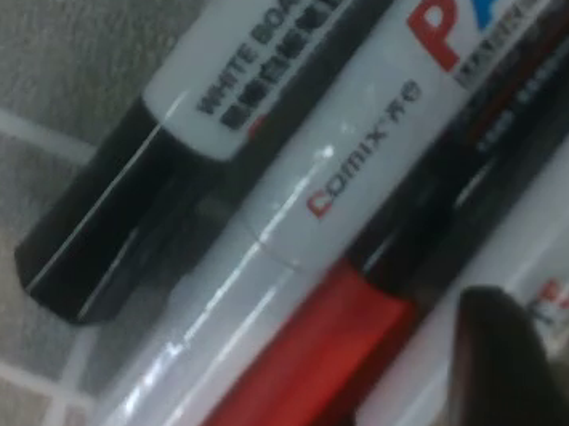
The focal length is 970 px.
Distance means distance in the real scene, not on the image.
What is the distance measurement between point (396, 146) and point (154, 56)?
0.120 ft

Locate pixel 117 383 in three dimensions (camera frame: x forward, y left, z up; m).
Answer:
(0.139, 0.024, -0.024)

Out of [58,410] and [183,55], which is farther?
[58,410]

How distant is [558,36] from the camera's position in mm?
122

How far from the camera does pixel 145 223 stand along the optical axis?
0.13 meters

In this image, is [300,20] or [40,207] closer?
[300,20]

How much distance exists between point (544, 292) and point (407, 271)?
18mm

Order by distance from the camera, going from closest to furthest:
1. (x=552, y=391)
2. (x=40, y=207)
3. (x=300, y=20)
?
(x=552, y=391) → (x=300, y=20) → (x=40, y=207)

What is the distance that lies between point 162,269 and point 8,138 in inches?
1.16

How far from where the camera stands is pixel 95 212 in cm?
12.7

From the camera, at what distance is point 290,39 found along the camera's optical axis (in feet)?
0.39

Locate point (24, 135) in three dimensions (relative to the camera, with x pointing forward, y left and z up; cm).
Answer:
(13.9, 3.8, 1.1)

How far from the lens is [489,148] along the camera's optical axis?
0.419 ft

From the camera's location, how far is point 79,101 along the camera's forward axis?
13.7 cm

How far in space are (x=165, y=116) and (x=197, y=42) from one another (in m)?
0.01

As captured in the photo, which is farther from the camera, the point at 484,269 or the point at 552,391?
the point at 484,269

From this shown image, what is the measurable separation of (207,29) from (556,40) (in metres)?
0.04

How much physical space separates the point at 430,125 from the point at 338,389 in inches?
1.63

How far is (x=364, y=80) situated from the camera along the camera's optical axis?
0.12m

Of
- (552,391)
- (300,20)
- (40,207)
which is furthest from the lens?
(40,207)

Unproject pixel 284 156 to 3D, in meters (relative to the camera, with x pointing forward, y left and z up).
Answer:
(0.127, 0.000, 0.007)

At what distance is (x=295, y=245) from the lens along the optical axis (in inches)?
5.01

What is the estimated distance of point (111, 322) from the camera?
0.493ft
